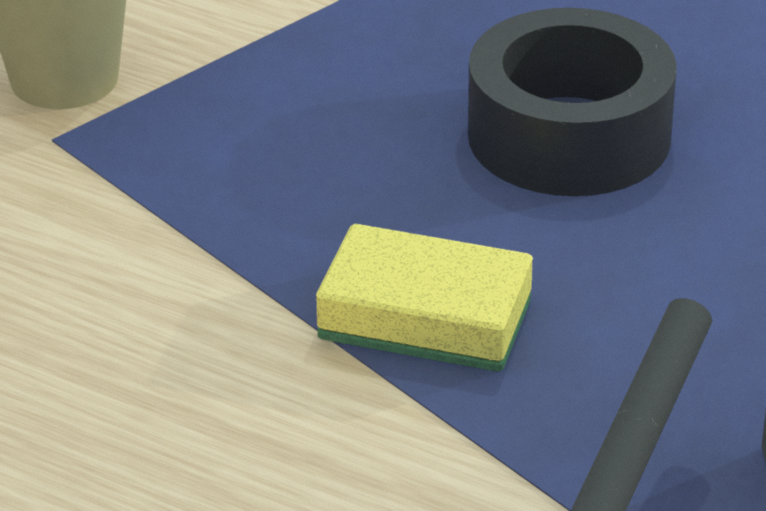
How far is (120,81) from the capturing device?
57.25 inches

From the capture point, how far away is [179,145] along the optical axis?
1.401 metres

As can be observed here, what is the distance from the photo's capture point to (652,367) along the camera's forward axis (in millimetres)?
1148

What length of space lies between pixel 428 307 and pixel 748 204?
0.213 meters

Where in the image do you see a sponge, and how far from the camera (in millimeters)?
(424,297), 1248 millimeters

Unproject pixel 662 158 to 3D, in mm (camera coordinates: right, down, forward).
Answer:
(152, -53, 1382)

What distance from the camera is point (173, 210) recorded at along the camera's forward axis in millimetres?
1354

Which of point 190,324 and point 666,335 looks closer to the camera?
point 666,335

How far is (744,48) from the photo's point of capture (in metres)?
1.474

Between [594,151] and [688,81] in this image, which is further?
[688,81]

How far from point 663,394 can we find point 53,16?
433mm

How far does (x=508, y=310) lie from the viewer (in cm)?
124.1

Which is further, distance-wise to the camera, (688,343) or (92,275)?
(92,275)

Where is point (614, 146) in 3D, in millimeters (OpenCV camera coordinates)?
(122, -58, 1346)

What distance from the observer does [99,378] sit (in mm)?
1248

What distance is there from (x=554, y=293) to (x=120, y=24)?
0.303 meters

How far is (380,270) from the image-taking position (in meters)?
1.265

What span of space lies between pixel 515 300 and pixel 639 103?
0.157 metres
